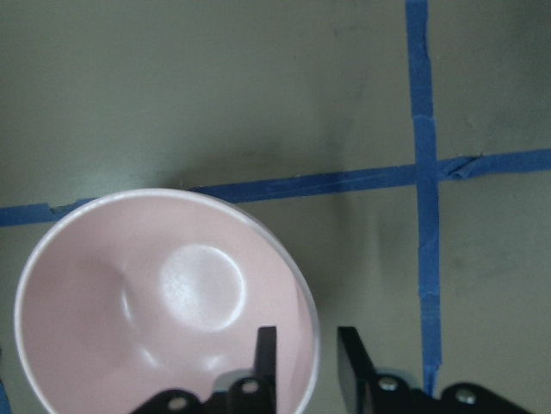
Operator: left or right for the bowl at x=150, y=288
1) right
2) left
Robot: 2
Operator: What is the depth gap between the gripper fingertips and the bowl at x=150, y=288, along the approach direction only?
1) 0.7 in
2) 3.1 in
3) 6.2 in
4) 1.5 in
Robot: 4
